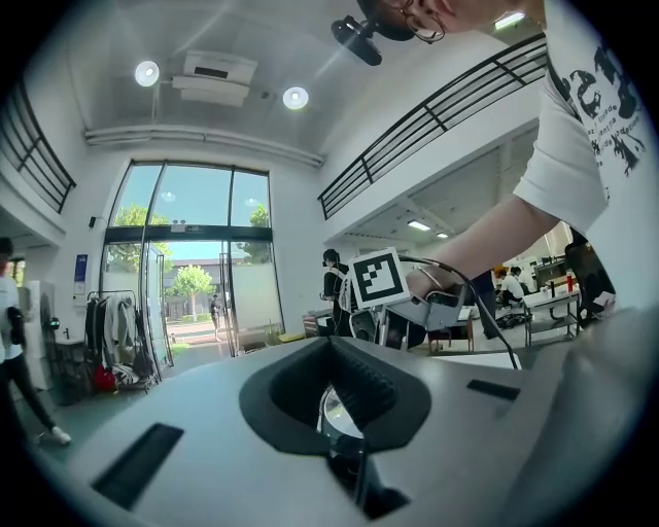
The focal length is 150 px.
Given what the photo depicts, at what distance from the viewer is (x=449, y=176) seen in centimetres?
253.2

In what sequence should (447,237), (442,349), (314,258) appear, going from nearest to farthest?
(442,349)
(314,258)
(447,237)

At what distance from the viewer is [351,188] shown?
3.77 m

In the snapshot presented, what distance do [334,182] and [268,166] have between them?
2.03m

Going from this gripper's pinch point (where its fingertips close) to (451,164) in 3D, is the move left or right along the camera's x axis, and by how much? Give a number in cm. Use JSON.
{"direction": "right", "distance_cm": 191.7}

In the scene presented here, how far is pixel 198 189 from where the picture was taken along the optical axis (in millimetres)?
2982

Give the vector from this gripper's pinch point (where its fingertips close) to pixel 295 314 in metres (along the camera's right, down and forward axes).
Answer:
(-0.826, 1.176, 3.396)

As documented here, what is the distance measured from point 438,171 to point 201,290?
196.80 inches

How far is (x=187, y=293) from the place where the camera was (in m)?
2.57

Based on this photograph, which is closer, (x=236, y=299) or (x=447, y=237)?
(x=236, y=299)

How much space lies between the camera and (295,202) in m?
4.26

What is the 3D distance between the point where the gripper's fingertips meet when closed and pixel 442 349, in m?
2.84

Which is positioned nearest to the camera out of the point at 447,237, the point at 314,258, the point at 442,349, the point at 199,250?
the point at 442,349

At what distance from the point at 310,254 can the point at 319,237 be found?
0.64m

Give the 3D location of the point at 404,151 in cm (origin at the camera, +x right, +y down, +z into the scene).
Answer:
(148.4, -221.3, 255.6)

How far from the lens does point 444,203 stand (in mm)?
3632

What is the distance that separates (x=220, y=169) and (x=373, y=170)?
4029 millimetres

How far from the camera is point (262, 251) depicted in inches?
140.06

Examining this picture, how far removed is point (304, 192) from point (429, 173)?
347.8cm

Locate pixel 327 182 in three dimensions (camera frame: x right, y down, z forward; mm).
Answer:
(-59, -2493, 4553)

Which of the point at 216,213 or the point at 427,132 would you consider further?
the point at 216,213

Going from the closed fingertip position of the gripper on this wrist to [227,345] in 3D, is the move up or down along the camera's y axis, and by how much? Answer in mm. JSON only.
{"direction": "down", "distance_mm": 1735}

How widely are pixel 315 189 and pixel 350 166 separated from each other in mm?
1509

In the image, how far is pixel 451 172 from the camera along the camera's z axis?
2.41 meters

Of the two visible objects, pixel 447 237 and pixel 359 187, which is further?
pixel 447 237

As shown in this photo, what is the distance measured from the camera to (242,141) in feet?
10.51

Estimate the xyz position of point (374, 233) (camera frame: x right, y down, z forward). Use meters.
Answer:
(1.545, -1.015, 5.247)
